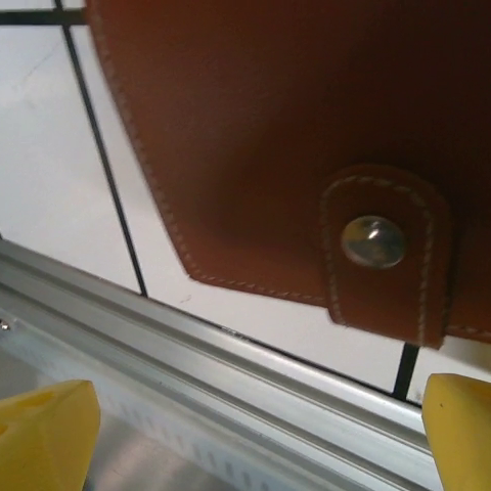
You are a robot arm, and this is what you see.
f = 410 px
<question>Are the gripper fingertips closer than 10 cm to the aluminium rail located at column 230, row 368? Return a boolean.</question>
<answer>true</answer>
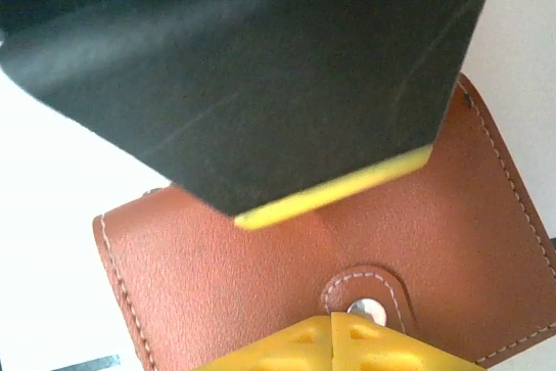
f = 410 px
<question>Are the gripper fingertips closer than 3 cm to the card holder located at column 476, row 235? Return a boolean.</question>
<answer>false</answer>
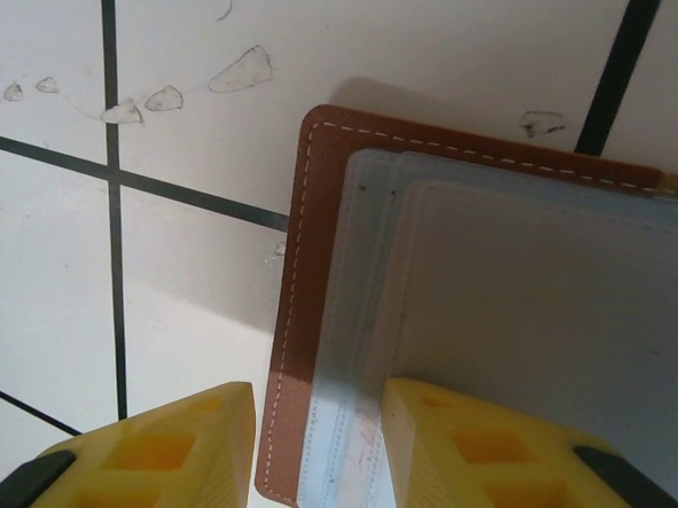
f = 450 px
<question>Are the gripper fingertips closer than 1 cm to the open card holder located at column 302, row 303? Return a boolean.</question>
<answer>false</answer>
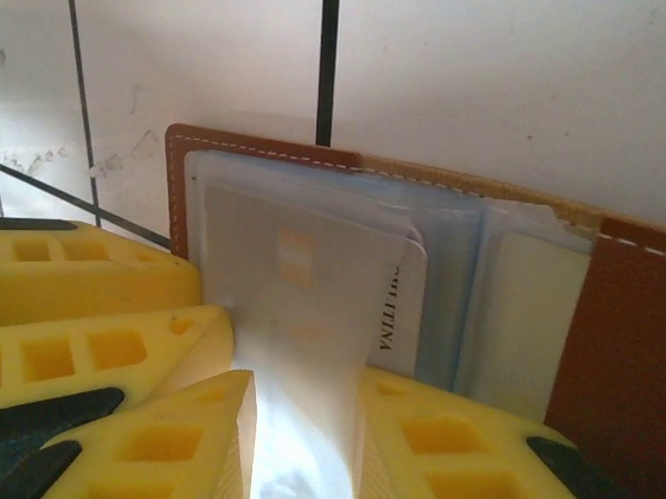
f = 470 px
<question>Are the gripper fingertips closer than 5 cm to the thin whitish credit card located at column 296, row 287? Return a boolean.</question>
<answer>true</answer>
